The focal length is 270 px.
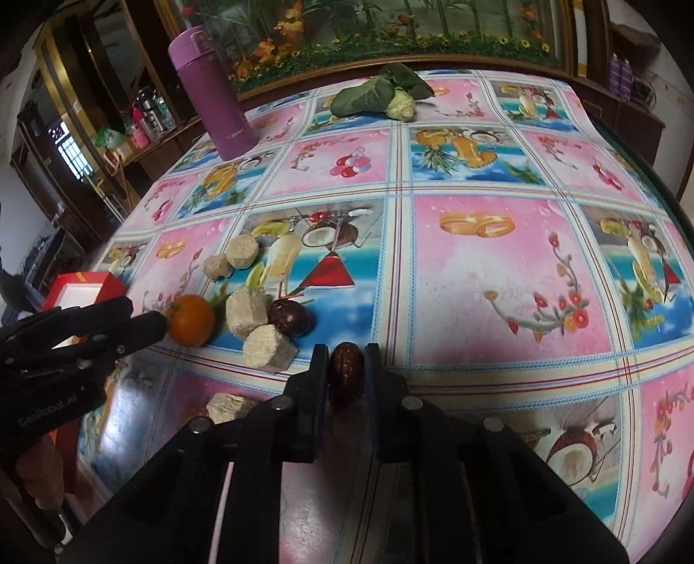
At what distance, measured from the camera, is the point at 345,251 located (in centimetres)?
17.7

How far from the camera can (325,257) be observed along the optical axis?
0.584 ft

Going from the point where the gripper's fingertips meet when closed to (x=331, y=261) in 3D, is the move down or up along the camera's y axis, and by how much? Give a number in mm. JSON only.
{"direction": "up", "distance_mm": 52}

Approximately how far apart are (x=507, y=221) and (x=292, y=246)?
157mm

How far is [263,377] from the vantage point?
0.138 m

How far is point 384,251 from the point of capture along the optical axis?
16.8 centimetres

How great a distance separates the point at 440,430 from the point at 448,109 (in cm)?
38.8

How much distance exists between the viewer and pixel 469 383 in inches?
4.33

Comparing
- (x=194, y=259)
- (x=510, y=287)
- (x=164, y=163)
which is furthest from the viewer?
(x=164, y=163)

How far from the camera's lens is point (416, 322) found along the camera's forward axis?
135 mm

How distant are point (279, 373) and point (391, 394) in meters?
0.076

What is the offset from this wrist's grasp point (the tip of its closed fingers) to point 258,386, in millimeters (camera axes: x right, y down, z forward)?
(-48, 19, 6)

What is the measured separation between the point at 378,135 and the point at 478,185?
14.8cm

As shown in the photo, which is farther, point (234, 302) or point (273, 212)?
point (273, 212)

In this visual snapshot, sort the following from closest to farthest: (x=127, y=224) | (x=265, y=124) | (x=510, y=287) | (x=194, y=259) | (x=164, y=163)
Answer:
(x=510, y=287) < (x=194, y=259) < (x=127, y=224) < (x=265, y=124) < (x=164, y=163)

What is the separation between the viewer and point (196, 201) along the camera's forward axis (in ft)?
0.982

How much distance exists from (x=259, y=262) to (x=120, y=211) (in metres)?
2.432

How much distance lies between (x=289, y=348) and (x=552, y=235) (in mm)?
187

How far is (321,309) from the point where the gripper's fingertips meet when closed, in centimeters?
3.7

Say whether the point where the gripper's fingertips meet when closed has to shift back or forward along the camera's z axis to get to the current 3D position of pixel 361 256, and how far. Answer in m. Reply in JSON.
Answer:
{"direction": "forward", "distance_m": 0.042}

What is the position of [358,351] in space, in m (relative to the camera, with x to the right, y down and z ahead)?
(0.006, 0.029, 0.117)

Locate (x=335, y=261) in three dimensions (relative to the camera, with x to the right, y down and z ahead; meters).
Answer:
(-0.005, -0.016, 0.173)

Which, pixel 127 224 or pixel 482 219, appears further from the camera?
pixel 127 224

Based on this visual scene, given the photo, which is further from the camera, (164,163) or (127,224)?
(164,163)

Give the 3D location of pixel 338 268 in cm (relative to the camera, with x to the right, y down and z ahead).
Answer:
(-0.3, -1.1, 17.0)

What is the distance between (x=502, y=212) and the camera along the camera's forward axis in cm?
16.4

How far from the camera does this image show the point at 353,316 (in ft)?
0.483
